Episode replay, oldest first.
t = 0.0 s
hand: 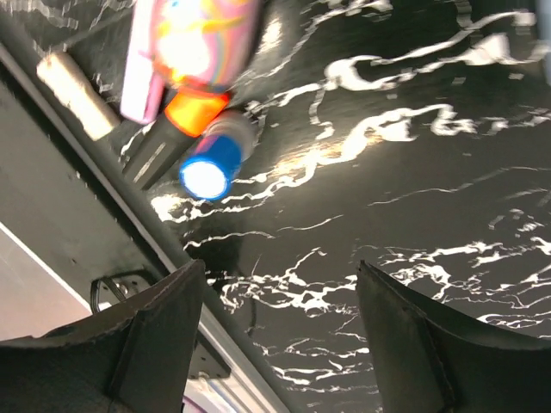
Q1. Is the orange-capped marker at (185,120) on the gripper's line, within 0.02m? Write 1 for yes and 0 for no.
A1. 0

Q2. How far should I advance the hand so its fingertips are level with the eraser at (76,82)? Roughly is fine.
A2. 0.12m

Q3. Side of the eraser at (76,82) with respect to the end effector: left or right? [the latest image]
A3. left

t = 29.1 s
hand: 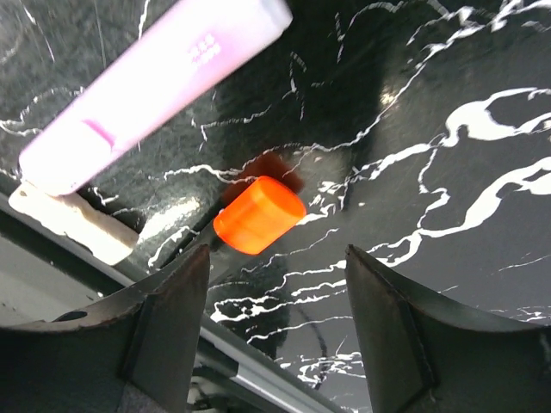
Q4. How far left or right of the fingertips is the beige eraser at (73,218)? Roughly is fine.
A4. 0.09m left

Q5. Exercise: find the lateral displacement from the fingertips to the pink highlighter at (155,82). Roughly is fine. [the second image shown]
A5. 0.04m left

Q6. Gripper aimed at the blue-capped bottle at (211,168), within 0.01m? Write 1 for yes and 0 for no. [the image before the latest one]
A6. 0

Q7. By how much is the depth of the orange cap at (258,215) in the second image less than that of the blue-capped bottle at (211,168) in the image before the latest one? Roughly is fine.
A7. 0.04m

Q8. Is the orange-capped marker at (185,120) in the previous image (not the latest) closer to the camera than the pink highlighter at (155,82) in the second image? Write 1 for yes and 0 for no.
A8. 0

